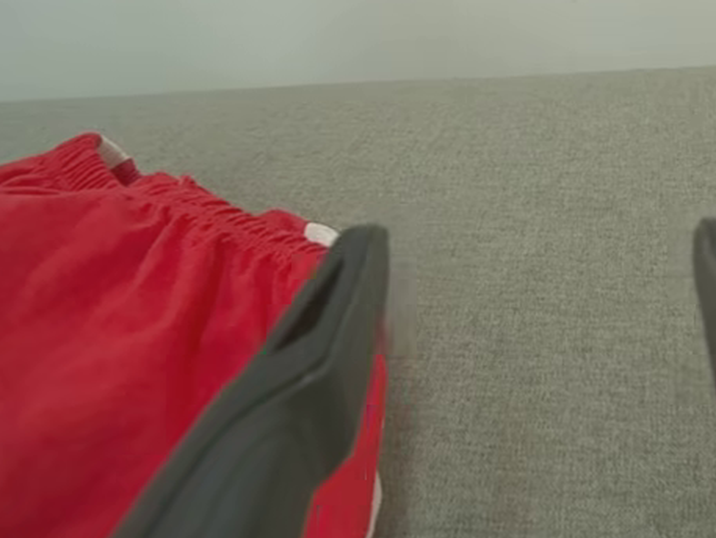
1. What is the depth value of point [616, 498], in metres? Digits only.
0.175
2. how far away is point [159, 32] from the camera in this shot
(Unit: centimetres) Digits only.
65.4
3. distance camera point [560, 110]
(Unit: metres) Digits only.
0.343
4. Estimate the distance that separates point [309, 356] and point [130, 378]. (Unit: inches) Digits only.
4.4
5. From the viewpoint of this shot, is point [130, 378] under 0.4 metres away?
yes
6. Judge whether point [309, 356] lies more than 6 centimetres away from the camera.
yes
